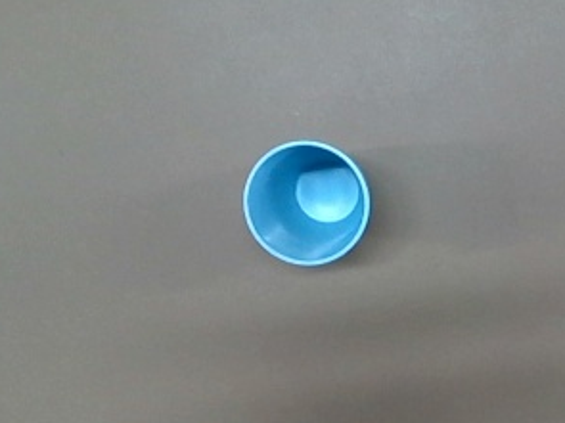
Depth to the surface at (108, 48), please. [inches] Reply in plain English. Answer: 23.2 inches or so.
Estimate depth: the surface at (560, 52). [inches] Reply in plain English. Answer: It's roughly 20.9 inches from the lens.
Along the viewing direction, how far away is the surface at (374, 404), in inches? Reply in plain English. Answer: Depth: 23.0 inches.
